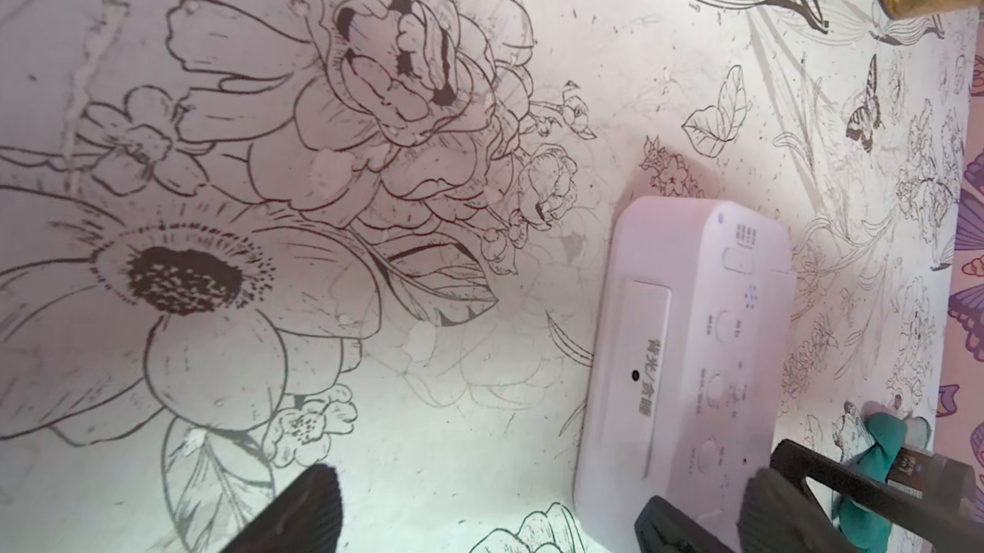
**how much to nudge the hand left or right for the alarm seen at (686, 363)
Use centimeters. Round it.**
5 cm right

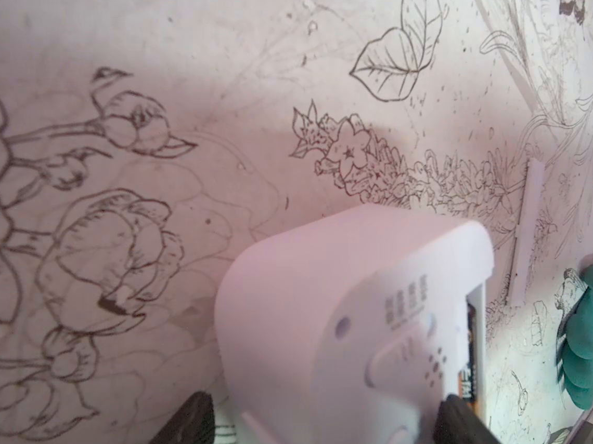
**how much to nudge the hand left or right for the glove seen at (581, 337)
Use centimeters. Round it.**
24 cm right

